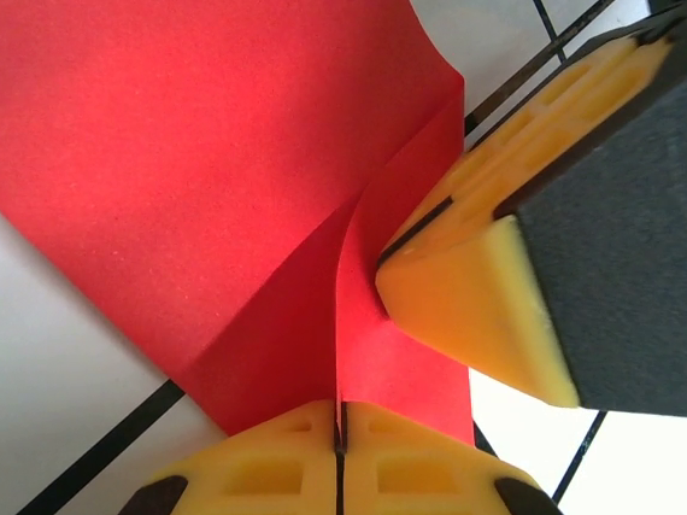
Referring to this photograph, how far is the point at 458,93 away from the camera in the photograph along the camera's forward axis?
0.393ft

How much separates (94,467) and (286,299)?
0.135ft

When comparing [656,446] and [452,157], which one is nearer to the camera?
[452,157]

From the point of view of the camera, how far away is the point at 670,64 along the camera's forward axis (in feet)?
0.201

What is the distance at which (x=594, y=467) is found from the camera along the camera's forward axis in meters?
0.147

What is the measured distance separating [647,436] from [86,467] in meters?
0.174

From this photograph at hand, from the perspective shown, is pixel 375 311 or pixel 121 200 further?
pixel 375 311

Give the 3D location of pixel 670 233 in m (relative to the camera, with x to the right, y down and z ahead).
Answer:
(0.042, -0.003, 0.062)

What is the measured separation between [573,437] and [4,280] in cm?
14.7

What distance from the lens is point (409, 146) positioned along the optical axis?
11.0 cm

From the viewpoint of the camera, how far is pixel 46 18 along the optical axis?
2.84 inches

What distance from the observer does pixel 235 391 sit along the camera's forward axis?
8.5 centimetres

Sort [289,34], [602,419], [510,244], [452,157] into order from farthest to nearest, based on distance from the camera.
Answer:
[602,419] → [452,157] → [289,34] → [510,244]

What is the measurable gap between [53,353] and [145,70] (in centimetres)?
4.9

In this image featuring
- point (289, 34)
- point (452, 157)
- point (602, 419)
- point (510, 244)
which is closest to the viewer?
point (510, 244)

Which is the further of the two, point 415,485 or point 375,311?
point 375,311

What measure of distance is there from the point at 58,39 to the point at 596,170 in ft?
0.267

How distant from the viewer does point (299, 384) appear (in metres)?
0.091

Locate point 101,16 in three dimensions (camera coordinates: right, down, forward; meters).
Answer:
(-0.040, -0.040, 0.077)

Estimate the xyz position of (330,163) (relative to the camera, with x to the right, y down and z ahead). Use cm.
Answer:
(-0.3, -1.9, 9.9)

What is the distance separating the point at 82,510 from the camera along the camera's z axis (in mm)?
73

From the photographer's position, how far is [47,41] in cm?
7.2

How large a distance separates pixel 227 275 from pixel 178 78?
36mm
